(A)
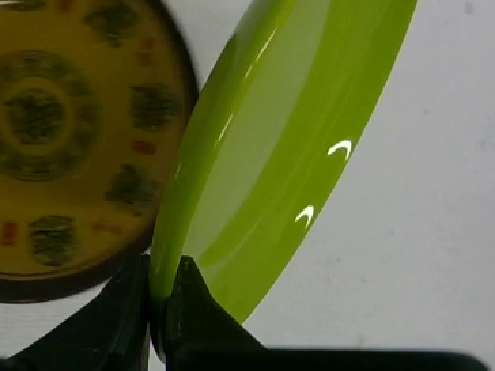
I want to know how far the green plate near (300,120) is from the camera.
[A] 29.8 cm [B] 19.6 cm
[B] 19.6 cm
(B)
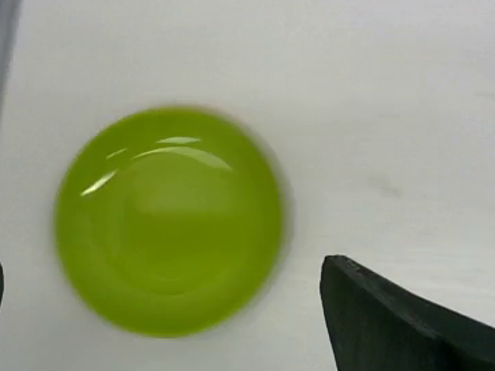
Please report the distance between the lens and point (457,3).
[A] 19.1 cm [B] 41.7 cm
[B] 41.7 cm
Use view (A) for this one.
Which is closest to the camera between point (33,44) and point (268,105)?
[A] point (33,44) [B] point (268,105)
[B] point (268,105)
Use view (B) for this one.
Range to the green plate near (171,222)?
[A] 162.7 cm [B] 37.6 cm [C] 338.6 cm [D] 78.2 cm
[B] 37.6 cm
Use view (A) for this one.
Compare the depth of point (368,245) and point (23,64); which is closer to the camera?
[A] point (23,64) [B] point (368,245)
[A] point (23,64)
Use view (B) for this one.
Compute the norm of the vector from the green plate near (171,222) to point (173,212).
0.7 cm
